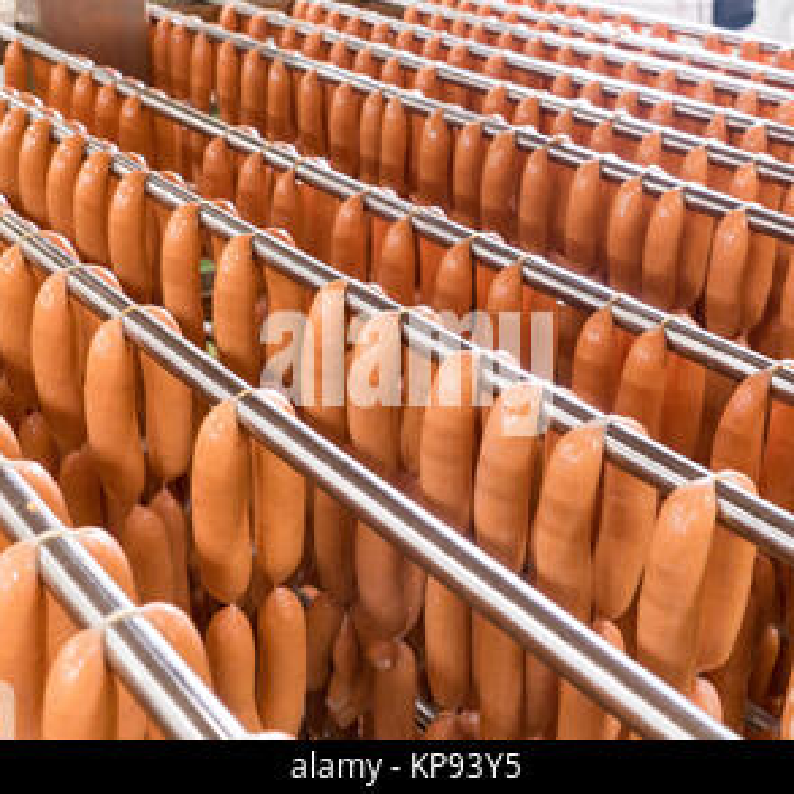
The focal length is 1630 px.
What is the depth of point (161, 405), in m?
0.646
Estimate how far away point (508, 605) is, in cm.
50.8
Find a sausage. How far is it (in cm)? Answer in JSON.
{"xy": [453, 510], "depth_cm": 61.6}
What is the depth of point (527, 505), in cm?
59.0
